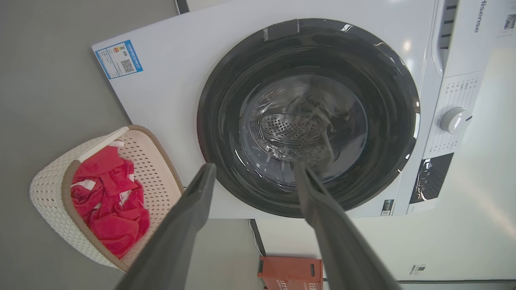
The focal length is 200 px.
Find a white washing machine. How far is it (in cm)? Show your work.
Position in the image: (266, 83)
Edges: (124, 109), (472, 109)
Apparent span = 472 − 124 = 348 px
True span ≈ 84.0 cm
Distance from the camera = focal length × true span ÷ apparent span = 200 × 84.0 ÷ 348 = 48.3 cm
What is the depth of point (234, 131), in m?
0.512
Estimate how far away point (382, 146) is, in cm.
46.4
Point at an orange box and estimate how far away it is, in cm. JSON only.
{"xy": [287, 273], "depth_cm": 208.5}
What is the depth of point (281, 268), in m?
2.136
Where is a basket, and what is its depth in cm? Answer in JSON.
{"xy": [142, 150], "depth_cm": 50.5}
